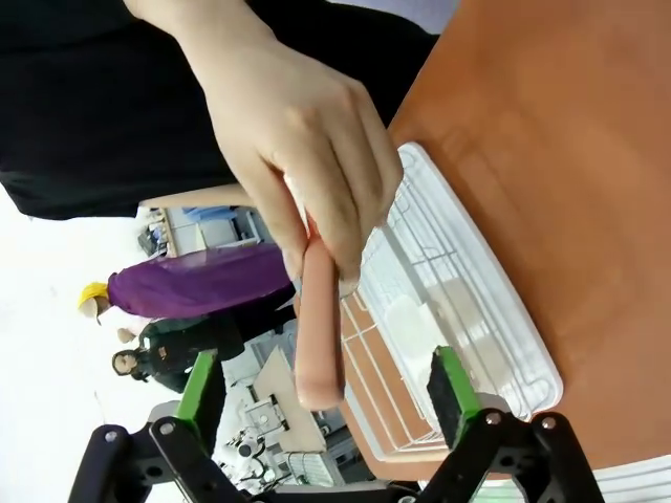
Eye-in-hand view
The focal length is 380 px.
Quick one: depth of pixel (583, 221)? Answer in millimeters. The range from the camera to pixel (583, 221) is 346 mm.
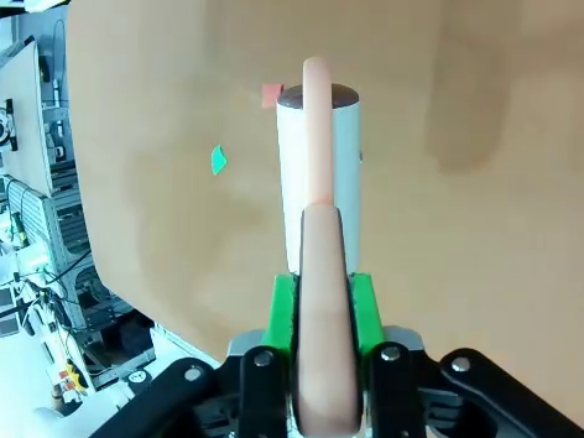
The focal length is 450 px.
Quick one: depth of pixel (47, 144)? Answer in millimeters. The range from the camera to pixel (47, 144) is 1573 mm.
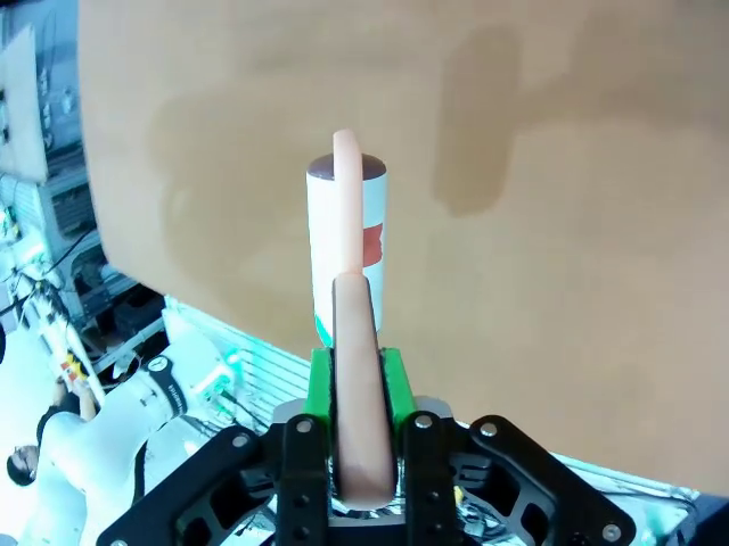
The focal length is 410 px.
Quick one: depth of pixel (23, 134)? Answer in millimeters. The range from the camera to pixel (23, 134) is 1179 mm.
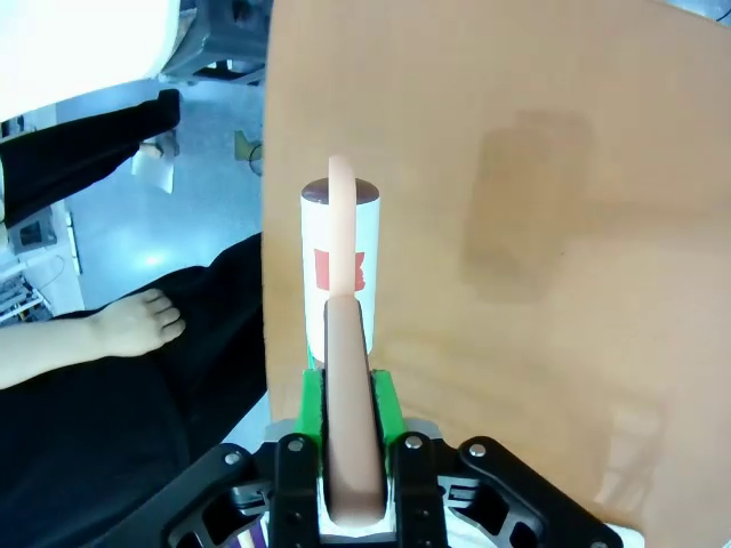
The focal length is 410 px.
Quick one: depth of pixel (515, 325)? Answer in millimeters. The range from the camera to pixel (515, 325) is 309 mm.
